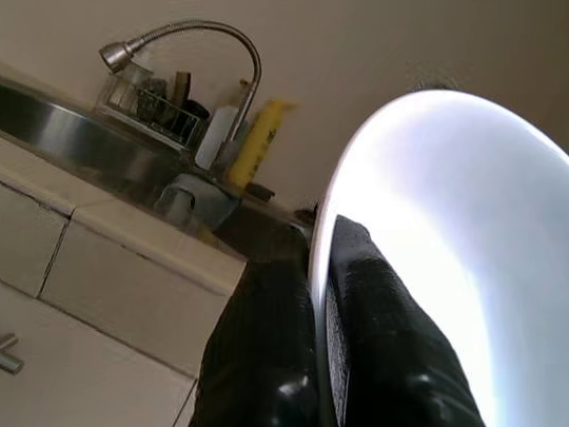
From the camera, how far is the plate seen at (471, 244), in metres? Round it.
Approx. 0.16 m
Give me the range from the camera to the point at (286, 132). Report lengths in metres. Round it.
Approx. 0.88 m
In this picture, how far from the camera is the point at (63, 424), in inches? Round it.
Approx. 14 in
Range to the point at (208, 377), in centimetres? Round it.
Approx. 6 cm
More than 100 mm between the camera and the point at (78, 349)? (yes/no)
Yes
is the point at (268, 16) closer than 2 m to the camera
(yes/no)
Yes
